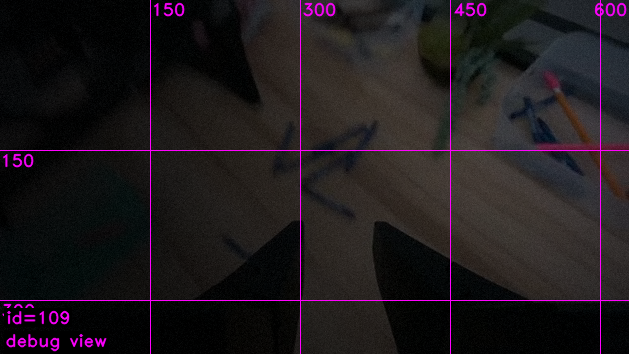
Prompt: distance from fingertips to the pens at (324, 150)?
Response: 35.7 cm from the fingertips.

